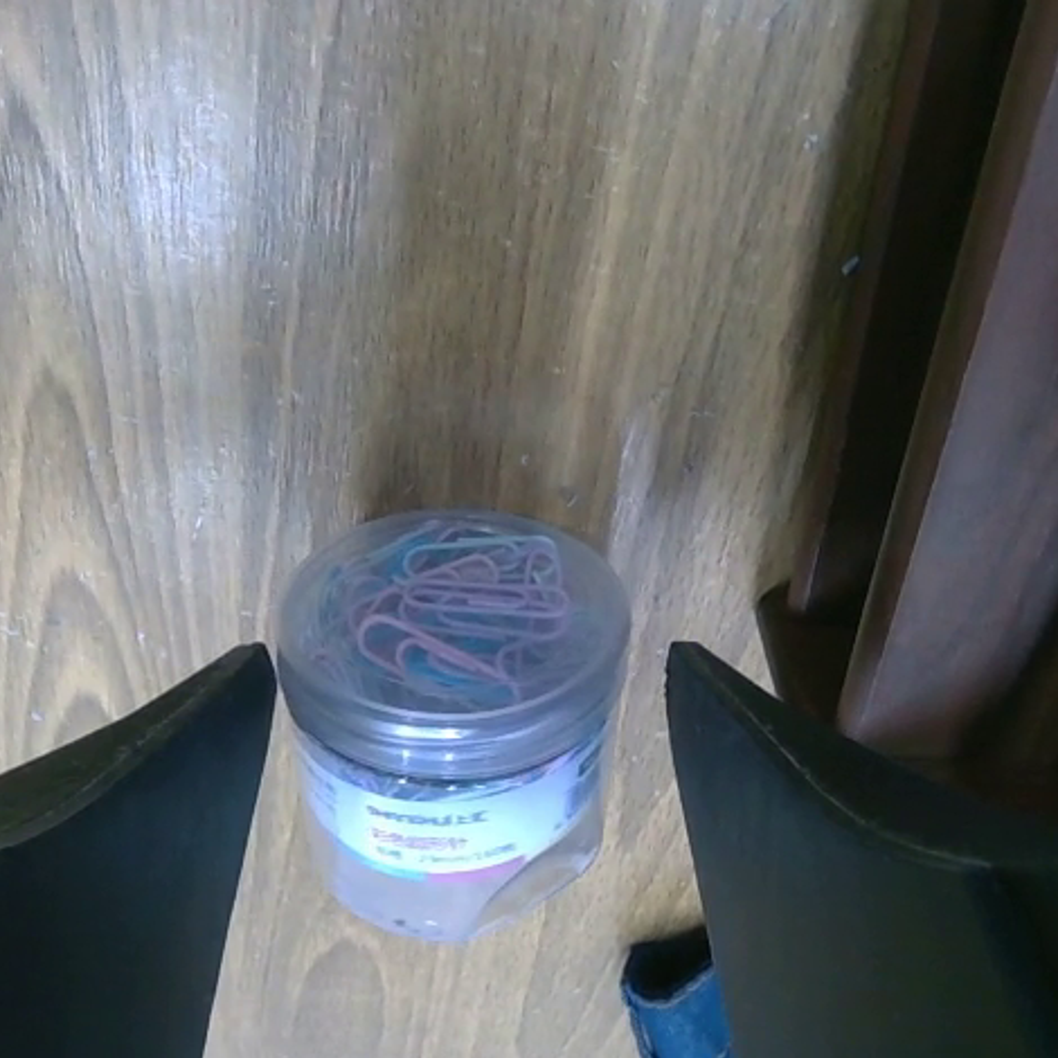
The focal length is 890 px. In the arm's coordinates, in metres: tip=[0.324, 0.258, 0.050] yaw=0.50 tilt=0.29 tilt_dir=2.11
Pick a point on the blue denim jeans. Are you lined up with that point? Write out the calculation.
Blue denim jeans: pixel (667, 980)
Going straight down, the gripper lands at: (465, 661)
Gap right in the picture ≈ 0.051 m
Gap up in the picture ≈ -0.135 m
Picture right, in the arm's axes = (cos(yaw), sin(yaw)) = (cos(0.50), sin(0.50)) = (0.878, 0.479)
Picture up, in the arm's axes = (-sin(yaw), cos(yaw)) = (-0.479, 0.878)
Move = gap right × picture right + gap up × picture up = 0.051 × (0.878, 0.479) + (-0.135) × (-0.479, 0.878) = (0.109, -0.094) m
Goal = tip + move = (0.324, 0.258) + (0.109, -0.094) = (0.433, 0.164) m
Length of the move = √(0.109² + (-0.094)²) = 0.144 m
Lined up (within 0.02 m)? 0.144 ≥ 0.02, so no
